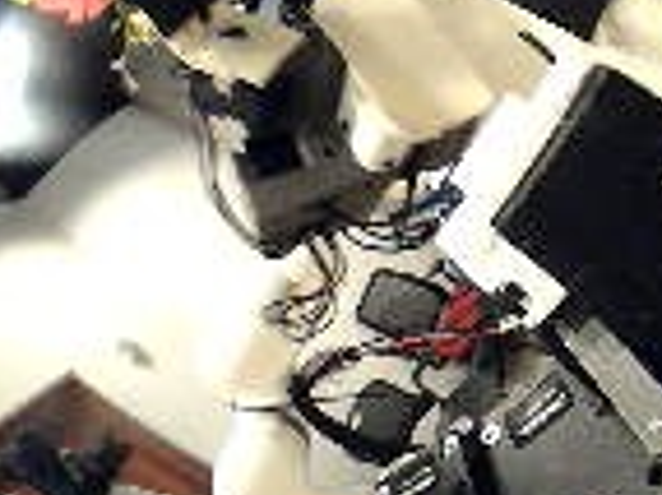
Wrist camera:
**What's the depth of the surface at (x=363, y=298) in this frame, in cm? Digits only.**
234.1

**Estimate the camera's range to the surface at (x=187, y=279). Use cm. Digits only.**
216.8

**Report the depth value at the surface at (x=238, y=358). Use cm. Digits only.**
29.5

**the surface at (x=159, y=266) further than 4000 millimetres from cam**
no

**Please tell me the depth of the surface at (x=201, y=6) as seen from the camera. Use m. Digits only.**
0.088

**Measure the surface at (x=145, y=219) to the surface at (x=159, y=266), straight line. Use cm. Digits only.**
42.6

